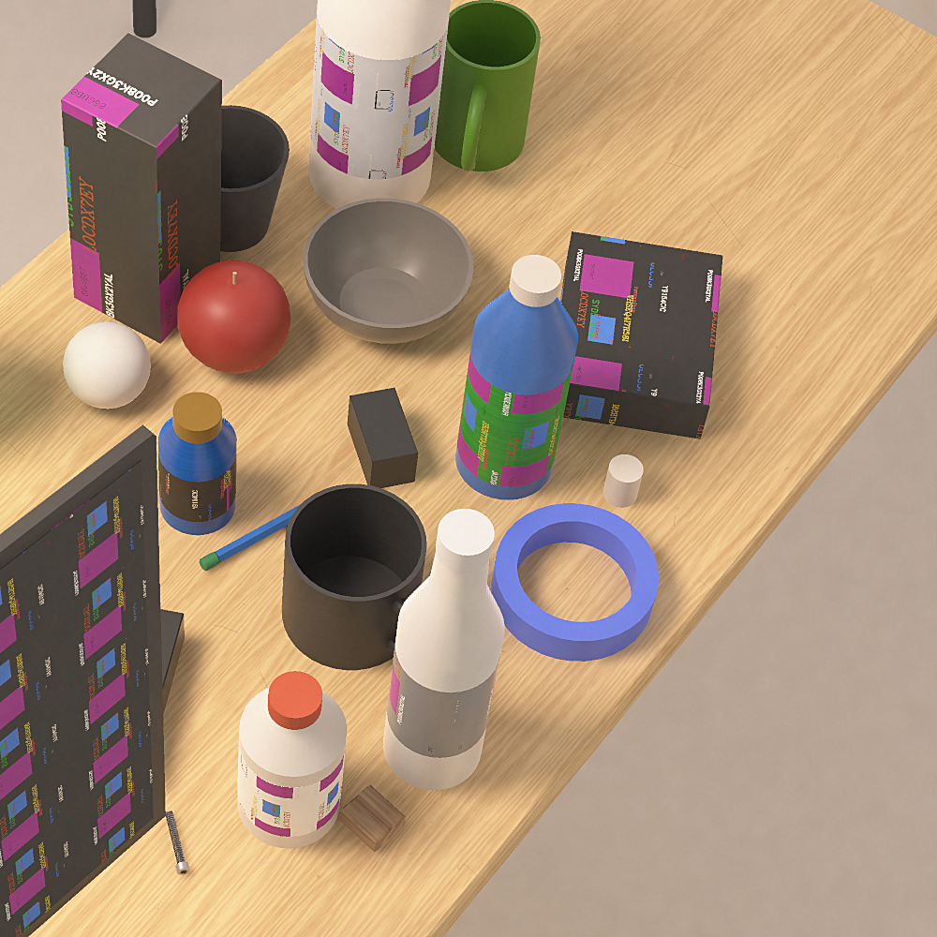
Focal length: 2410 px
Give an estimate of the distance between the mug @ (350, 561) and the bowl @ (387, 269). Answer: 0.25 meters
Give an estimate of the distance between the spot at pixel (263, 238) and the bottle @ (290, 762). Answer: 0.48 meters
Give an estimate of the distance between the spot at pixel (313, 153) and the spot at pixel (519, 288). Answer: 0.32 meters
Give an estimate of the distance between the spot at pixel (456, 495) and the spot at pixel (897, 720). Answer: 1.00 meters
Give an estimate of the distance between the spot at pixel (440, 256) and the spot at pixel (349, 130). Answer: 0.11 meters
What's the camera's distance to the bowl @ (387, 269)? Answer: 1.67 meters
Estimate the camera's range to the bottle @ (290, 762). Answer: 1.34 meters
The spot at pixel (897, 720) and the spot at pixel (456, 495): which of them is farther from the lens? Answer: The spot at pixel (897, 720)
